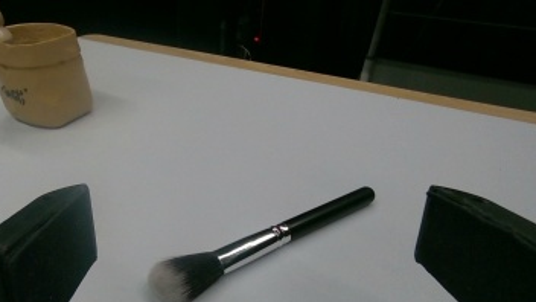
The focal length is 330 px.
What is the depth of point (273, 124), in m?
0.316
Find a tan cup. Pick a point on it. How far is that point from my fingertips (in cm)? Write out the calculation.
Where the fingertips would meet: pixel (250, 208), depth: about 11.2 cm
Tan cup: pixel (38, 64), depth: about 27.5 cm
Ahead = object depth - fingertip depth = 27.5 - 11.2 = 16.3 cm
Right of the fingertips: about -16.4 cm
Down from the fingertips: about -10.8 cm
Total distance = sqrt(ahead^2 + right^2 + down^2) = sqrt(16.3^2 + (-16.4)^2 + (-10.8)^2) = 25.5 cm
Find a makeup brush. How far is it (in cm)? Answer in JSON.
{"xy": [183, 275], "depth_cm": 15.7}
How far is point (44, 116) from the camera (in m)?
0.299
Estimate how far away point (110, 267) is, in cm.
18.2
